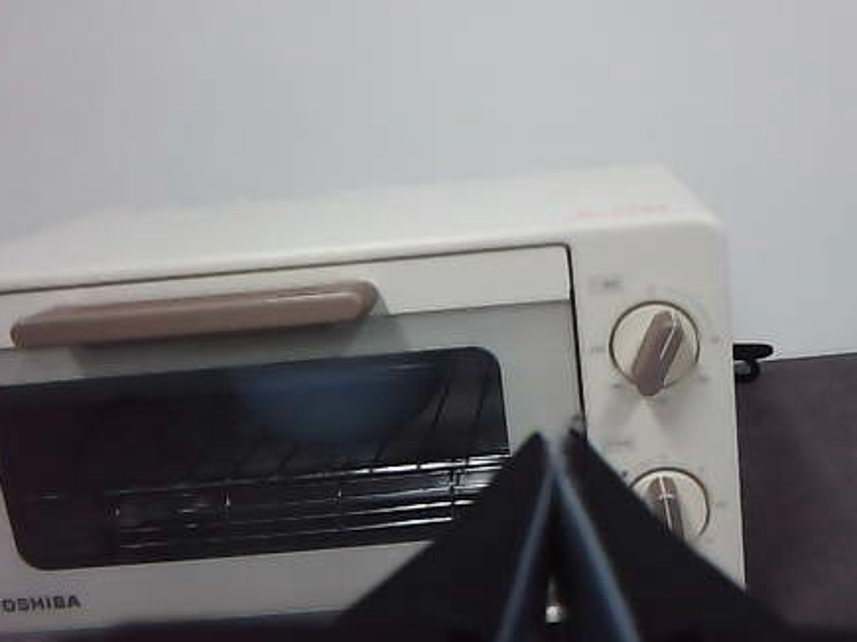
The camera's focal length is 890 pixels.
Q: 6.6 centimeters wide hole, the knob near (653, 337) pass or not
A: Yep
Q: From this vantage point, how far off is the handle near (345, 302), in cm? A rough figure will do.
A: 34
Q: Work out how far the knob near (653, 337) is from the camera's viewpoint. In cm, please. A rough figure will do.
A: 36
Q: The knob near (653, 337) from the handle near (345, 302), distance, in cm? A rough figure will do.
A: 12
